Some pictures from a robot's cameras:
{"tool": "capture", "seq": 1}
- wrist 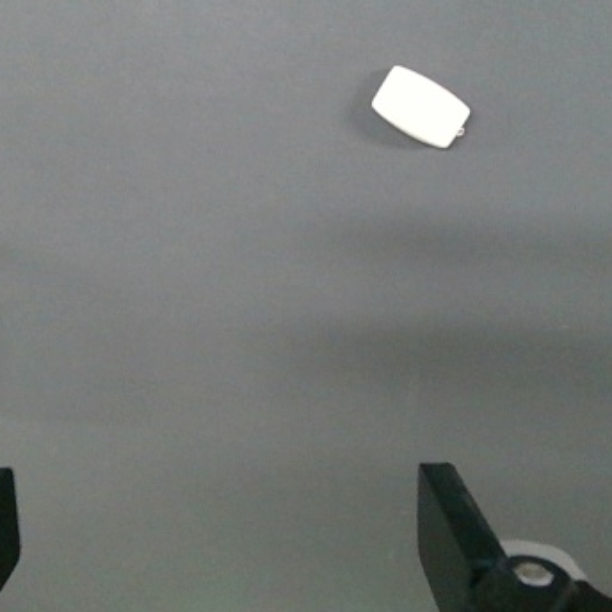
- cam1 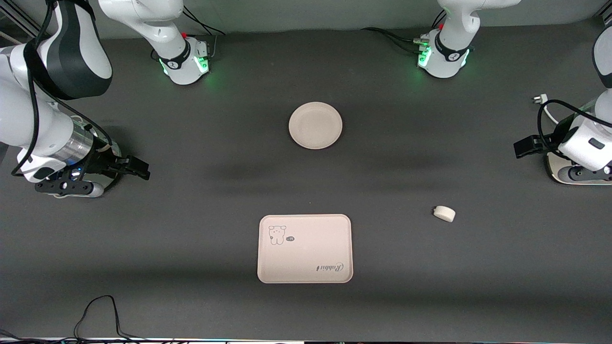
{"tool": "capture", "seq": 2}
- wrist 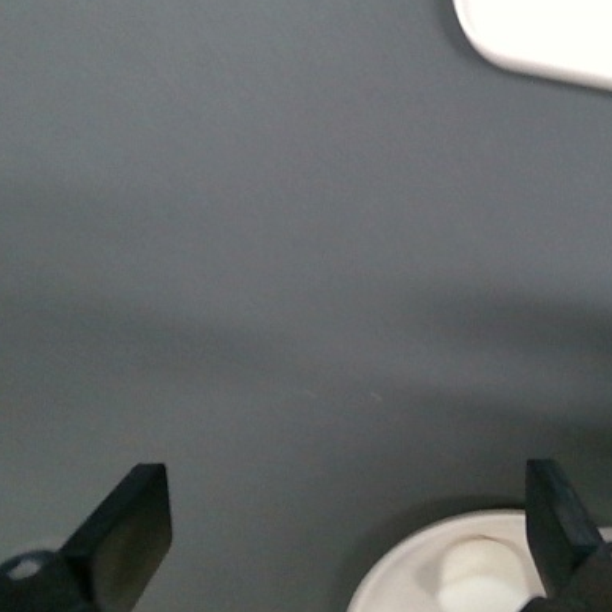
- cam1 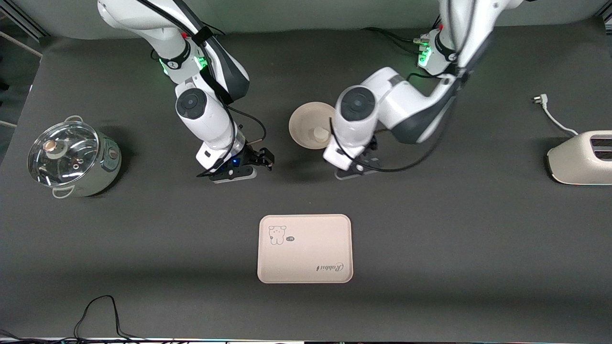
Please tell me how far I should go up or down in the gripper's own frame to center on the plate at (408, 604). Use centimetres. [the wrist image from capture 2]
17.0 cm down
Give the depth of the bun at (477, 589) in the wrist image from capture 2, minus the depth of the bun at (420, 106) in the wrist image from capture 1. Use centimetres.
-8.9 cm
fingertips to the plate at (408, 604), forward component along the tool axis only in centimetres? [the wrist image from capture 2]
20.9 cm
